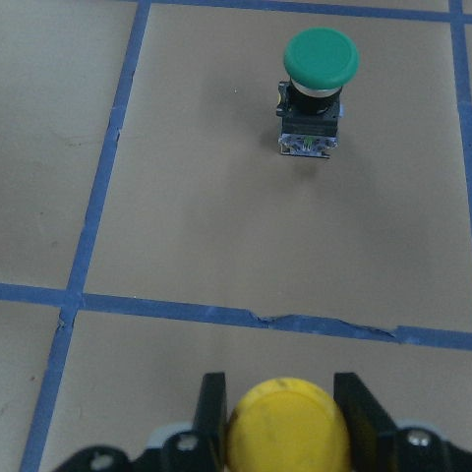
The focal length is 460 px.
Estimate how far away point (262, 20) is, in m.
0.34
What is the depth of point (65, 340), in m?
0.26
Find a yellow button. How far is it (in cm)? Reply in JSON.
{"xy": [286, 427], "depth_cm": 13.4}
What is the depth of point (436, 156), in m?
0.29
